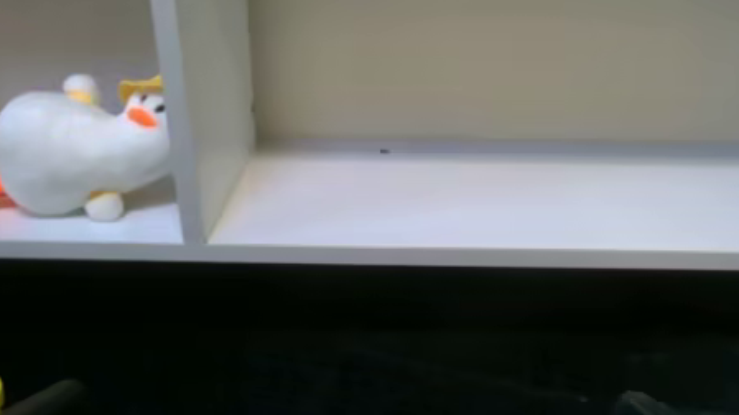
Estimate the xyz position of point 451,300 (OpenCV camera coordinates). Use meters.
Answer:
(0.057, 0.065, 0.375)

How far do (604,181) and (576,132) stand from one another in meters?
0.092

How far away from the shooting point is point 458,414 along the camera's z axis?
30.3cm

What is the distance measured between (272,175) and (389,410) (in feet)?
0.625

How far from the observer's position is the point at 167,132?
0.304 metres

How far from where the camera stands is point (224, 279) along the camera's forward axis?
37.7cm

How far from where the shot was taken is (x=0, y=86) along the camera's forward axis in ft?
1.388

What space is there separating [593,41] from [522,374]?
0.918 ft

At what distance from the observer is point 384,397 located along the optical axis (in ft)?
1.026

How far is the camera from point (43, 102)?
0.302 meters

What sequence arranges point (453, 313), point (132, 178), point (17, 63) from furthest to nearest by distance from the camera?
point (17, 63)
point (453, 313)
point (132, 178)

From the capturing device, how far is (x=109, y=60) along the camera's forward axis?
0.418 m

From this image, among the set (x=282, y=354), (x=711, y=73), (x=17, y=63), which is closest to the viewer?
(x=282, y=354)

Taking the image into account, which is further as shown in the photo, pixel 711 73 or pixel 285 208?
pixel 711 73

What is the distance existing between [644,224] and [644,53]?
0.182 meters

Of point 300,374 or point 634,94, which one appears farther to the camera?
point 634,94

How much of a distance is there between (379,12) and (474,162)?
0.141m

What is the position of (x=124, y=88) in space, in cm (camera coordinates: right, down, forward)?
(-14.3, -7.0, 31.2)

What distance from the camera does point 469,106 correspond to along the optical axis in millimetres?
470

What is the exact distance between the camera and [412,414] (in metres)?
0.302

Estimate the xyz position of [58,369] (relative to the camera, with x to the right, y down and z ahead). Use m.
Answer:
(-0.196, 0.102, 0.328)

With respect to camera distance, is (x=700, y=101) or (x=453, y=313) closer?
(x=453, y=313)

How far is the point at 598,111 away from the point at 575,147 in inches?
1.46
